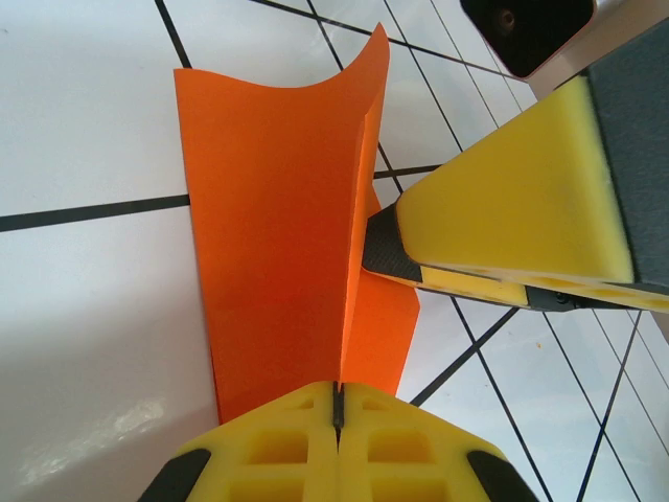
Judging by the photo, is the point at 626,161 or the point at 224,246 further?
the point at 224,246

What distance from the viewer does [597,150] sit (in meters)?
0.067

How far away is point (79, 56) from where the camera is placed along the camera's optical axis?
127 millimetres

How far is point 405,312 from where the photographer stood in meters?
0.180

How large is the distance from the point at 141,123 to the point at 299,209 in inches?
2.34

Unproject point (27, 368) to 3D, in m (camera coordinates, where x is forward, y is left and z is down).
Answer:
(0.091, 0.067, 0.025)

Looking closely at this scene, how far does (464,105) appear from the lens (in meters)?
0.336

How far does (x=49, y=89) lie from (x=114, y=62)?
0.025 m

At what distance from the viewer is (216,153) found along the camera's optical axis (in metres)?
0.146

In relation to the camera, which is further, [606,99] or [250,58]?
[250,58]

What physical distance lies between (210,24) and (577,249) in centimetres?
16.9

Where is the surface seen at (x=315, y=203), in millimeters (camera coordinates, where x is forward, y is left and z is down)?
(157, 7, -19)

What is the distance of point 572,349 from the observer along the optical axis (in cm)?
29.1

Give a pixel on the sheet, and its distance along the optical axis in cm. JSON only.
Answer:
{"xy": [277, 241], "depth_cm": 14.5}

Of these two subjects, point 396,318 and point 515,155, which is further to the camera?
point 396,318

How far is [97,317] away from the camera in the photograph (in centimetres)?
10.3

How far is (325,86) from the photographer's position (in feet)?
0.613

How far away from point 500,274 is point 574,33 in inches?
3.71
